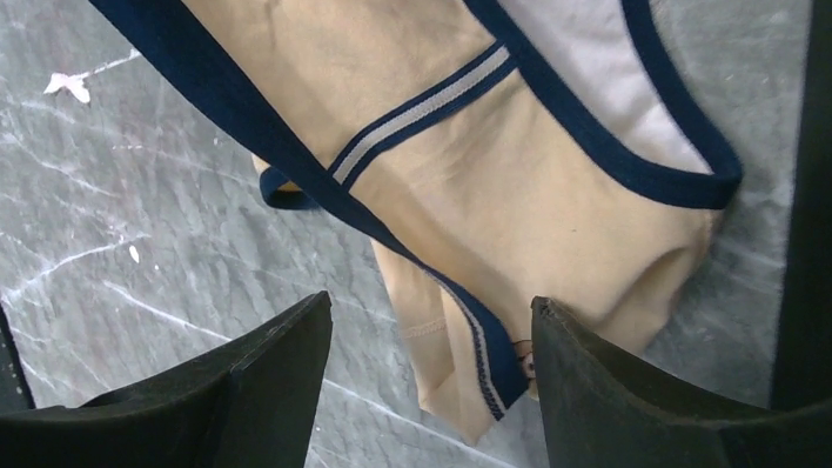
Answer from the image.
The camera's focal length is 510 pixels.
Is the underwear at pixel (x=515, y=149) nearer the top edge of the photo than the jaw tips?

Yes.

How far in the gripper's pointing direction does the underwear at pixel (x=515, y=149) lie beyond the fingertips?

Only counting the approach direction, the underwear at pixel (x=515, y=149) is forward of the fingertip plane by 3 centimetres.

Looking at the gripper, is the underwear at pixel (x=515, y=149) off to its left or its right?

Measured against the claw, the underwear at pixel (x=515, y=149) lies right.

